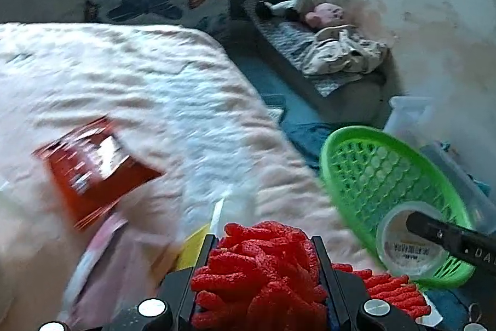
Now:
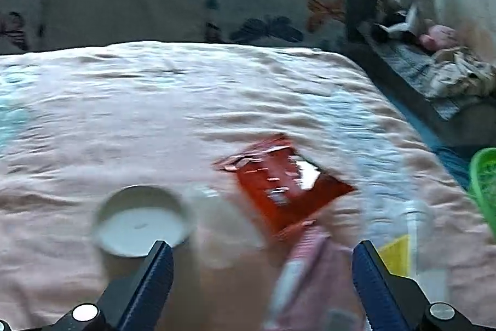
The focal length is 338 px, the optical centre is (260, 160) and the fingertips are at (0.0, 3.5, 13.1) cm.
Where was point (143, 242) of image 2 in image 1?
out of view
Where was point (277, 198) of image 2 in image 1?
[79, 186]
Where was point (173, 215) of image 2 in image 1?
out of view
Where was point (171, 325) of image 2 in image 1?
out of view
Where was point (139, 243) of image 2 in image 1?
out of view
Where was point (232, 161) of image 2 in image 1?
[49, 148]
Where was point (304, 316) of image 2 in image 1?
[91, 309]
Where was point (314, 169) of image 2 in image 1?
[122, 154]
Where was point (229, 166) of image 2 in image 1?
[45, 153]
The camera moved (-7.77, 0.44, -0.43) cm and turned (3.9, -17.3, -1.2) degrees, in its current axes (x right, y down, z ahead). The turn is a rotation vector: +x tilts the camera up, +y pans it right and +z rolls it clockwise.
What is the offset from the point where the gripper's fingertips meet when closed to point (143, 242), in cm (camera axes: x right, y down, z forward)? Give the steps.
Match in image 1: out of view, so can't triangulate
Depth by eye ≈ 15.3 cm
Right of the camera ≈ -5.6 cm
Down from the camera ≈ 4.0 cm
From the fingertips = (right, down, depth) - fingertips = (-5.6, 4.0, 15.3) - (0.0, 3.5, 13.1) = (-5.6, 0.5, 2.2) cm
If I closed now, would that point be between the fingertips? no
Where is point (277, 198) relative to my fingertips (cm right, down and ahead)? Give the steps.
Match in image 1: (79, 186)
Lens distortion: too large to triangulate
Depth by eye ≈ 26.2 cm
Right of the camera = (x - centre x) · depth / focal length = (277 - 260) · 26.2 / 338 = 1.3 cm
Down from the camera = (y - centre y) · depth / focal length = (198 - 160) · 26.2 / 338 = 2.9 cm
From the fingertips = (right, down, depth) - fingertips = (1.3, 2.9, 26.2) - (0.0, 3.5, 13.1) = (1.3, -0.6, 13.1) cm
If I closed now, would that point be between the fingertips? no
